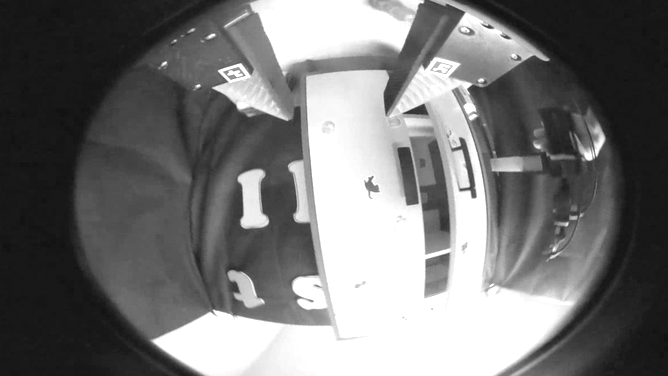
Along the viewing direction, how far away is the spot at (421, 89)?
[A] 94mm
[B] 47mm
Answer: [A] 94mm
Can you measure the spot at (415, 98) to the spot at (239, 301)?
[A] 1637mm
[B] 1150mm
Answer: [B] 1150mm
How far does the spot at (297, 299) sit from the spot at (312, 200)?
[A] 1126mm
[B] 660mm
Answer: [B] 660mm
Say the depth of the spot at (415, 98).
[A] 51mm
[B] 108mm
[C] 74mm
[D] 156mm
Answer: [B] 108mm
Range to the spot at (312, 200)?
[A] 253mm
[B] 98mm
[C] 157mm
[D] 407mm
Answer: [D] 407mm
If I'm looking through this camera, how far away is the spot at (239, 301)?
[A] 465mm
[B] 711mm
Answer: [B] 711mm
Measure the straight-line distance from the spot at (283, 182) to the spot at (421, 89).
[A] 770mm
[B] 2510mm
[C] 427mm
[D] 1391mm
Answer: [A] 770mm
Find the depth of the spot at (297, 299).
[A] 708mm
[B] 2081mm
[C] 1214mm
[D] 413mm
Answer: [A] 708mm
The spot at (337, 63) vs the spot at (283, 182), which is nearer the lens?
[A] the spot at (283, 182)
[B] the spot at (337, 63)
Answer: [B] the spot at (337, 63)
